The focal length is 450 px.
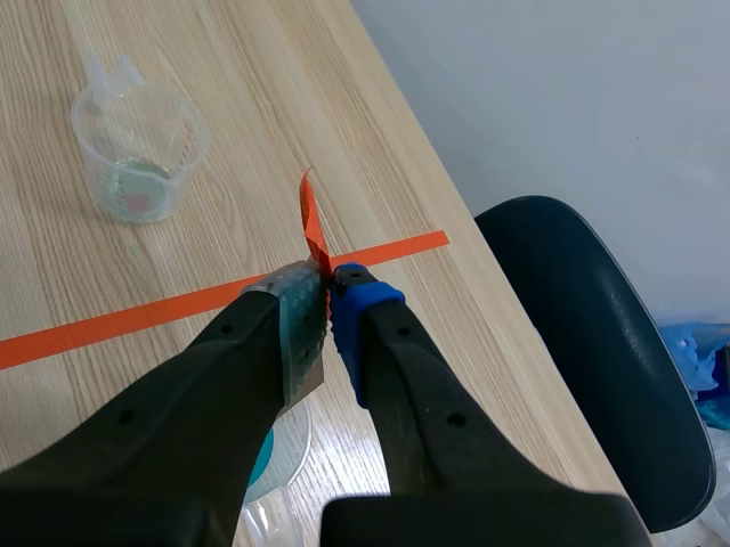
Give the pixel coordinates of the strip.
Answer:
(314, 226)

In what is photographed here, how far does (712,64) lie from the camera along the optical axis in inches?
33.47

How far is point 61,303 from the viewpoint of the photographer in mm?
331

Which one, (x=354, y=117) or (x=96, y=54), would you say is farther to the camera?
(x=354, y=117)

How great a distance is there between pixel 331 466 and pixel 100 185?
0.287 meters

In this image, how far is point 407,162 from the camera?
580 millimetres

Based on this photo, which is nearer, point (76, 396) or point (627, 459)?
point (76, 396)

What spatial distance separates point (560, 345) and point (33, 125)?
0.611 m

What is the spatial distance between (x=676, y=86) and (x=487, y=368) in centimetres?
79.8

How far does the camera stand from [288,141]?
501mm

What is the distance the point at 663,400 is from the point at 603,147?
28.06 inches

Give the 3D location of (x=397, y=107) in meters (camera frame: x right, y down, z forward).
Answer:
(0.036, -0.227, 0.619)

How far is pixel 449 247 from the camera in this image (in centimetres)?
54.8

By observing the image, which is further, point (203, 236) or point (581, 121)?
point (581, 121)

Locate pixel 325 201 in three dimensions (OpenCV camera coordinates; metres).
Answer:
(-0.050, -0.076, 0.490)

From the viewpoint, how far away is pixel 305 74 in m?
0.561

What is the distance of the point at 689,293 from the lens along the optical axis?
1.479m

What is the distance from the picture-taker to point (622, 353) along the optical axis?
21.41 inches
